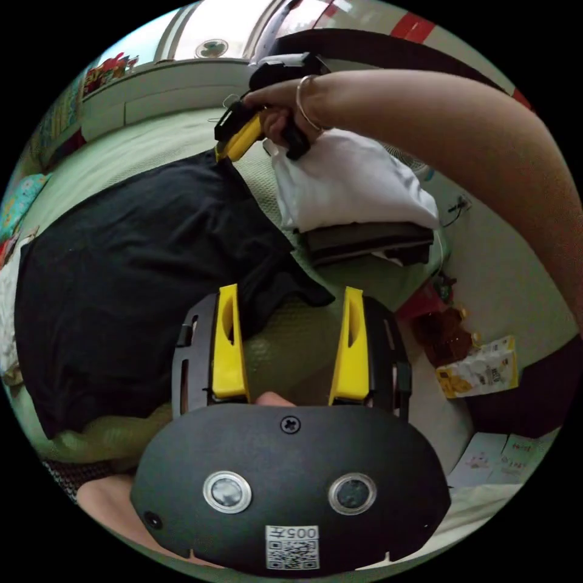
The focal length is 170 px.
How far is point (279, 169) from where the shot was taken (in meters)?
0.19

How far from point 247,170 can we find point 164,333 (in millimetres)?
321

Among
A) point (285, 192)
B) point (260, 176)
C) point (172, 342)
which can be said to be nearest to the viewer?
point (172, 342)

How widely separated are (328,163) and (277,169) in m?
0.07

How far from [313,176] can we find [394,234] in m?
0.14

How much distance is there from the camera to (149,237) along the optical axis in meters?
0.17

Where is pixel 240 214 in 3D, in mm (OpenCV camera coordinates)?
(-81, -121, 227)

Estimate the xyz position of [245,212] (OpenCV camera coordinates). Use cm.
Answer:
(-7.6, -12.5, 23.1)

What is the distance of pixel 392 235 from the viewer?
220 mm

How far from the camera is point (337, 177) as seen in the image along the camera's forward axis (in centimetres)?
17.8

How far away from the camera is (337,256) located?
0.22 metres

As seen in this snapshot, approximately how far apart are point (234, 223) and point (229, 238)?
29 millimetres

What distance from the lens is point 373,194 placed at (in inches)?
7.33

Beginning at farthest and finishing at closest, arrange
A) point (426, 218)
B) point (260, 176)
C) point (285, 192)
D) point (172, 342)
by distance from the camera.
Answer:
point (260, 176) → point (426, 218) → point (285, 192) → point (172, 342)

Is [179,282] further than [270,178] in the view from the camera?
No

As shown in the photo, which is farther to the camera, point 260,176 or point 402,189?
point 260,176

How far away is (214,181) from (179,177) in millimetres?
75

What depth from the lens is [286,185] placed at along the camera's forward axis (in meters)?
0.19

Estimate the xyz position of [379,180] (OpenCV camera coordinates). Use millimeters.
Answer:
(118, -162, 188)

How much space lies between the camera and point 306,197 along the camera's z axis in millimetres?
175

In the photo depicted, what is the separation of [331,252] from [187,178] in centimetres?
28.7

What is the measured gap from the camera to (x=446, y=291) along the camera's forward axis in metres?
0.68

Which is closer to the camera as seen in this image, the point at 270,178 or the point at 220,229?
the point at 220,229
